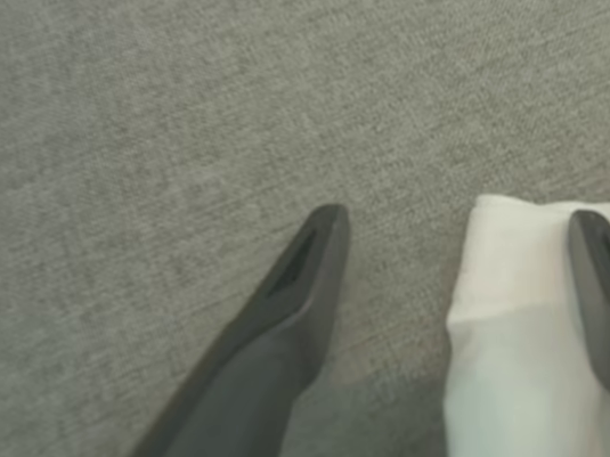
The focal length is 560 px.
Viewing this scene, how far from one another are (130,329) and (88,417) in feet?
0.052

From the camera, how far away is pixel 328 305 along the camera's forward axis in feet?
0.306

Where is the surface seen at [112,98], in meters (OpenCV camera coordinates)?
(-0.041, -0.028, 0.131)

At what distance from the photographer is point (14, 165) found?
0.128 m

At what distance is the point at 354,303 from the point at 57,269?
5.7 centimetres

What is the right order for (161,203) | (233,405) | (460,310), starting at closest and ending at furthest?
1. (233,405)
2. (460,310)
3. (161,203)

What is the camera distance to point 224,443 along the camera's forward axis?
0.072 m

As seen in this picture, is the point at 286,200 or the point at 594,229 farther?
the point at 286,200

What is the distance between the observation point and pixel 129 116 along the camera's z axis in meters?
0.129

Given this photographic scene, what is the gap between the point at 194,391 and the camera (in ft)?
0.248

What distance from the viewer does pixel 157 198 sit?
0.121 metres

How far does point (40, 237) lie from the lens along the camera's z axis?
122 mm

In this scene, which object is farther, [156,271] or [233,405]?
[156,271]

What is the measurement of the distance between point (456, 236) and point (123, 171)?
0.069 m

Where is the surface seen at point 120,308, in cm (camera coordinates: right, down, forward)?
(-3.3, 1.5, 11.4)

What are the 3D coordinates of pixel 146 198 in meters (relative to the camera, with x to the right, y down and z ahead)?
(-0.031, -0.006, 0.121)

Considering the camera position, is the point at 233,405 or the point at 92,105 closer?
the point at 233,405

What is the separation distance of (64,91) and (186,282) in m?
0.054

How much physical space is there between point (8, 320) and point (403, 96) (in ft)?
0.286

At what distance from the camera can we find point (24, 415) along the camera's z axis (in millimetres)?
110

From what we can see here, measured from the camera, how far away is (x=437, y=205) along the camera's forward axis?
11.0 centimetres

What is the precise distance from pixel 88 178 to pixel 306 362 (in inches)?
2.55

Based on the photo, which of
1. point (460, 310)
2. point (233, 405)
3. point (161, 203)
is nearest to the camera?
point (233, 405)
